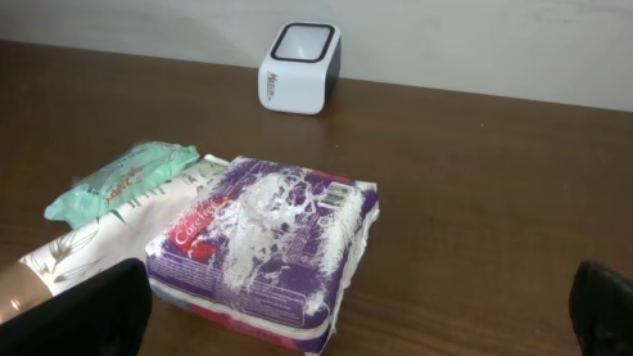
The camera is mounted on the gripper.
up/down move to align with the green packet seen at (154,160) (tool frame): down: 0.106 m
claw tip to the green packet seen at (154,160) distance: 0.327 m
